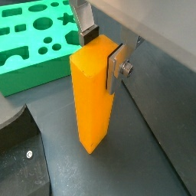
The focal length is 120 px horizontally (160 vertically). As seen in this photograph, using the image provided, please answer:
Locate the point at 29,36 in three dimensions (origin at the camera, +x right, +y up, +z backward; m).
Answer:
(-0.164, 0.115, -0.293)

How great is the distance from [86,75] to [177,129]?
19.7cm

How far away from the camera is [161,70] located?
0.246 m

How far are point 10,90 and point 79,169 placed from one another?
0.201 metres

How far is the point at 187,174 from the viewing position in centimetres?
20.1

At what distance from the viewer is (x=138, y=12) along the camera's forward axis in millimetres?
69

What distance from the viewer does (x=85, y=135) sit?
0.642 feet

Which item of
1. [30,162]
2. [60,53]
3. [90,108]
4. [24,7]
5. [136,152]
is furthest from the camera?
[24,7]

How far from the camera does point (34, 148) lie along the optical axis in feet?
0.707

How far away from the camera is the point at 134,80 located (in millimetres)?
283

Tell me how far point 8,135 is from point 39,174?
0.069 m

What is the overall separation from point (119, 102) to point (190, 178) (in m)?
0.162

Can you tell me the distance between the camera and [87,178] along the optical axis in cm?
20.5

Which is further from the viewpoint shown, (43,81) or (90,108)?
(43,81)

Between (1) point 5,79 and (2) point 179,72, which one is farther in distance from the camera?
(1) point 5,79

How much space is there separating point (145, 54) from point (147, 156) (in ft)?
0.542

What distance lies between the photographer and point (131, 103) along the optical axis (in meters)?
0.282

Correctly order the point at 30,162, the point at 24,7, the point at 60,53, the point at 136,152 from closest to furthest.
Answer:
1. the point at 30,162
2. the point at 136,152
3. the point at 60,53
4. the point at 24,7

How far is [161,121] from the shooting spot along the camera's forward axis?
235 millimetres

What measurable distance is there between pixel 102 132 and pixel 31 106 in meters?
0.165

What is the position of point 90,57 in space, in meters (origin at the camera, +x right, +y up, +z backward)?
(-0.005, 0.032, -0.126)

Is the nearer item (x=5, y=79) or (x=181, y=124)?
(x=181, y=124)

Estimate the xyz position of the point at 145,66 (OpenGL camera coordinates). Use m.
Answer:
(0.113, 0.054, -0.268)
